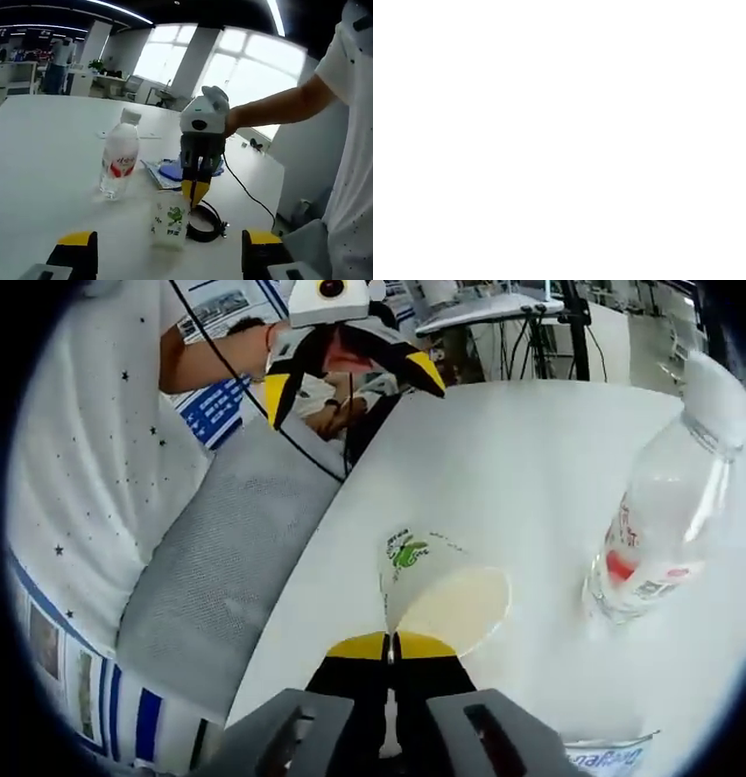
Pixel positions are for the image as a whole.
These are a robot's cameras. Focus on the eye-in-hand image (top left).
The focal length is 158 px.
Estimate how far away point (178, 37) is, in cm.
297.7
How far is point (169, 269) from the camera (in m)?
0.211
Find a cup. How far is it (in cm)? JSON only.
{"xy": [170, 219], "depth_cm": 21.9}
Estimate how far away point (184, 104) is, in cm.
169.0
